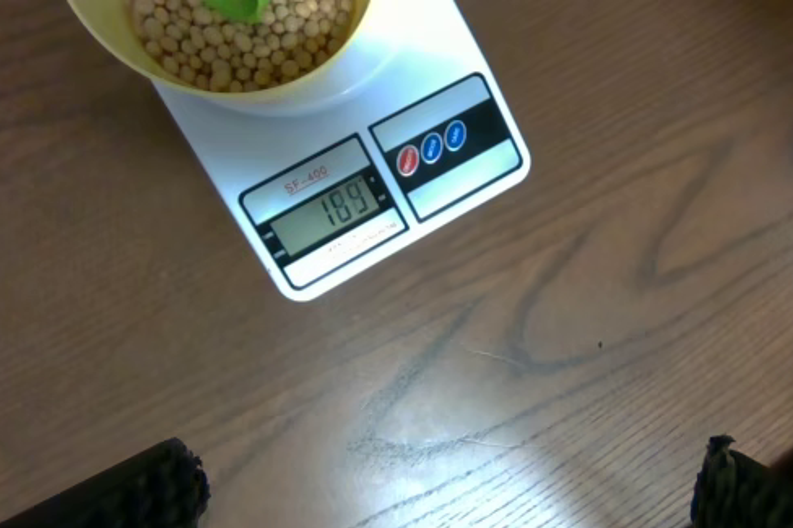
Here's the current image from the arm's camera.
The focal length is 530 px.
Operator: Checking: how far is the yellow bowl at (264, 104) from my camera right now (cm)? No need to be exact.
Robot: 24 cm
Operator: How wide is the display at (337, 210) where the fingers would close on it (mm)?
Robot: 20 mm
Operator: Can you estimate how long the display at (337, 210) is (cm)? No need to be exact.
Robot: 5 cm
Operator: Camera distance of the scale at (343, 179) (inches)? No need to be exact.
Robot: 11 in
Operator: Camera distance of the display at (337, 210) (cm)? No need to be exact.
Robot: 27 cm
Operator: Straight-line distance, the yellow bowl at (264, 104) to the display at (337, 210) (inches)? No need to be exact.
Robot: 2 in
